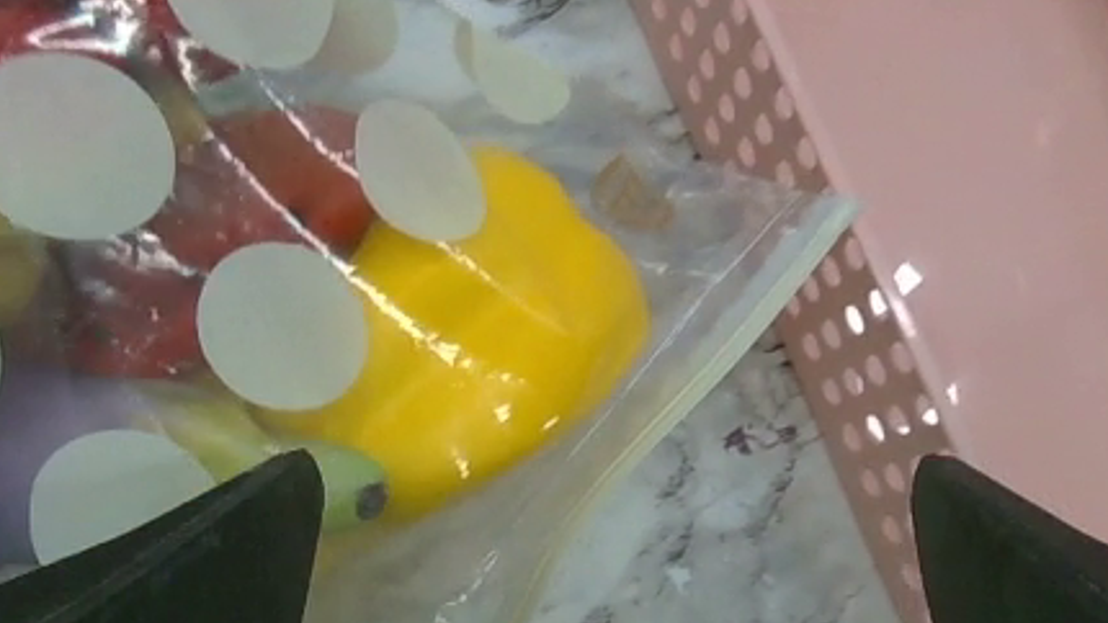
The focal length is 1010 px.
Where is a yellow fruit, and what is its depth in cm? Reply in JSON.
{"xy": [472, 325], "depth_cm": 19.0}
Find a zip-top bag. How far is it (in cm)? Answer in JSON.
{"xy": [318, 312], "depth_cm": 17.1}
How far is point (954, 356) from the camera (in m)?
0.345
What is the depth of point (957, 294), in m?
0.352
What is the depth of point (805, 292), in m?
0.295
